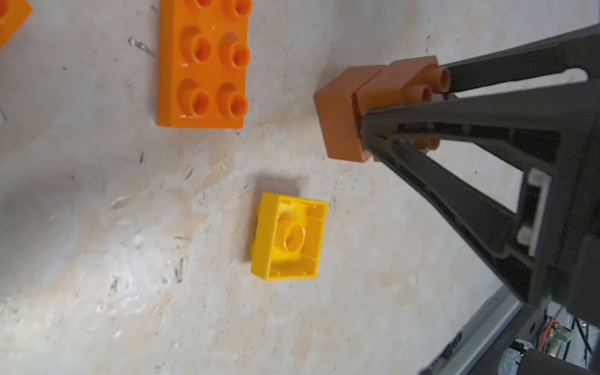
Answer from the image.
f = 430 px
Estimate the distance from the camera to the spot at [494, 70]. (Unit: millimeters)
About 177 mm.

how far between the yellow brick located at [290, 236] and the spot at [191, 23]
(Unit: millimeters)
93 mm

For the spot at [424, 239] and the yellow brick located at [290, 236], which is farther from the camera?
The spot at [424, 239] is further.

